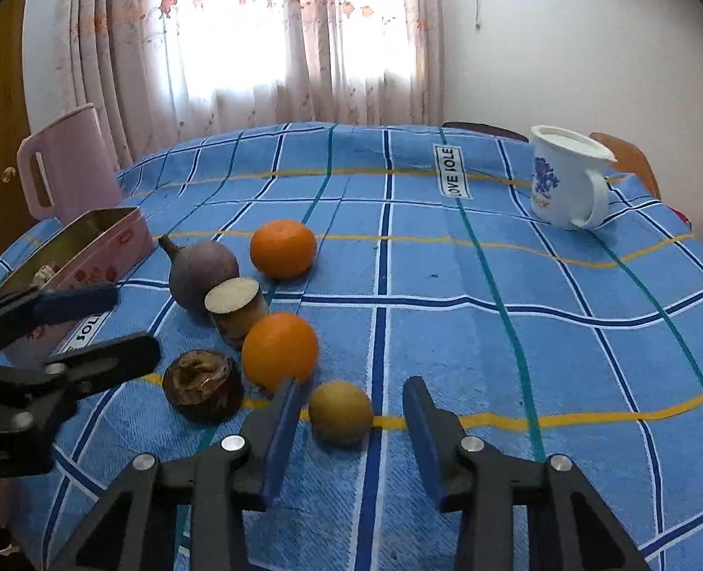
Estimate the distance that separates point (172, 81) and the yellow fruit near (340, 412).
128.0 centimetres
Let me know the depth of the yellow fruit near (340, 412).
11.3 centimetres
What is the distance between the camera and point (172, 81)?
82.6 centimetres
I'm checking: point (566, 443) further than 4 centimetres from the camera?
yep
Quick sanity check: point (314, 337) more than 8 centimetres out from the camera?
yep
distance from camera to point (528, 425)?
11.4 centimetres
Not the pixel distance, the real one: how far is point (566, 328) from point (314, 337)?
15.8 centimetres
